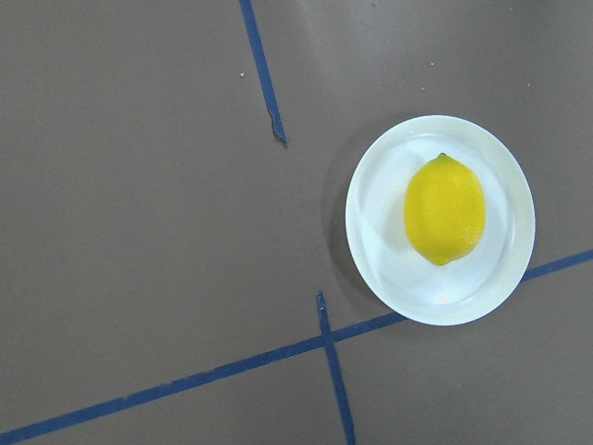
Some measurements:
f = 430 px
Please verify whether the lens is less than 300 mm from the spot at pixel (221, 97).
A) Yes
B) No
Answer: B) No
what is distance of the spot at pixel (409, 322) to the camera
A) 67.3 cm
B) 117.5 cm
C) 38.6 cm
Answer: C) 38.6 cm
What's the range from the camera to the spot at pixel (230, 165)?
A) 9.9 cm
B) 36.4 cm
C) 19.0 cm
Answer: B) 36.4 cm
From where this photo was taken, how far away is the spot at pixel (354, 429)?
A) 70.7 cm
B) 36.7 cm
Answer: B) 36.7 cm
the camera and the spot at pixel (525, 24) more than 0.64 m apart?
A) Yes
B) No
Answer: B) No
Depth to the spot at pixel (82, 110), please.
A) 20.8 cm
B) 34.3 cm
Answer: B) 34.3 cm
